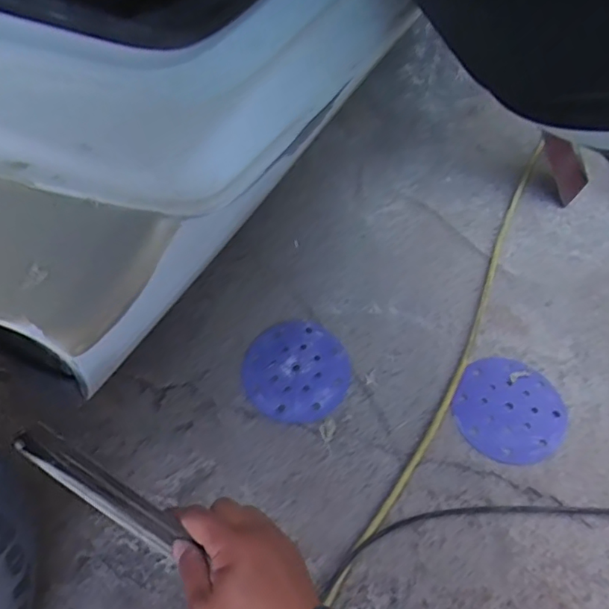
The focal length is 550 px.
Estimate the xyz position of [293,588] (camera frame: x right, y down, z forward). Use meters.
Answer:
(-0.008, 0.202, 0.392)

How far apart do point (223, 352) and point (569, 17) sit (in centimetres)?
56.9

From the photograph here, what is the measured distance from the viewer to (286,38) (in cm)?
64.9

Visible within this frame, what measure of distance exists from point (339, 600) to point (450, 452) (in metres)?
0.217

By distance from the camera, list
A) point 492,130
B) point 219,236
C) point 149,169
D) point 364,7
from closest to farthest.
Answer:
point 149,169
point 219,236
point 364,7
point 492,130

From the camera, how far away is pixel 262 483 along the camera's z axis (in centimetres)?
67.9

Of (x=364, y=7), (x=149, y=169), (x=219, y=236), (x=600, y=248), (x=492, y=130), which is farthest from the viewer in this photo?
(x=492, y=130)

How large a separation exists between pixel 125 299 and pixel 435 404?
1.495ft

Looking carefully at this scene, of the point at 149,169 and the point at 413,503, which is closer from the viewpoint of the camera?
the point at 149,169

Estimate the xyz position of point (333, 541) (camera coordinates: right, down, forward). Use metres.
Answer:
(0.035, 0.283, 0.658)

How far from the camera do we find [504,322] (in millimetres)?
791

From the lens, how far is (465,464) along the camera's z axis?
683 millimetres

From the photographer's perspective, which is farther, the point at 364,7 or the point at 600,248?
the point at 600,248

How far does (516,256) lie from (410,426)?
1.063ft

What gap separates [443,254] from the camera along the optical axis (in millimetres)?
865

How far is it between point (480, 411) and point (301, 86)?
1.513ft

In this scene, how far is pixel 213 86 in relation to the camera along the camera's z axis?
1.873 ft

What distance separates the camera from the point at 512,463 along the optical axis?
686 millimetres

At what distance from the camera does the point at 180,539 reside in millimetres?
429

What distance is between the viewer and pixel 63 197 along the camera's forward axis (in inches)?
11.92

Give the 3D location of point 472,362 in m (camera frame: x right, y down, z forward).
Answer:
(0.229, 0.079, 0.755)

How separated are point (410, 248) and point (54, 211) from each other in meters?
0.645

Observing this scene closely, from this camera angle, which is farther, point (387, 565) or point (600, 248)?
point (600, 248)
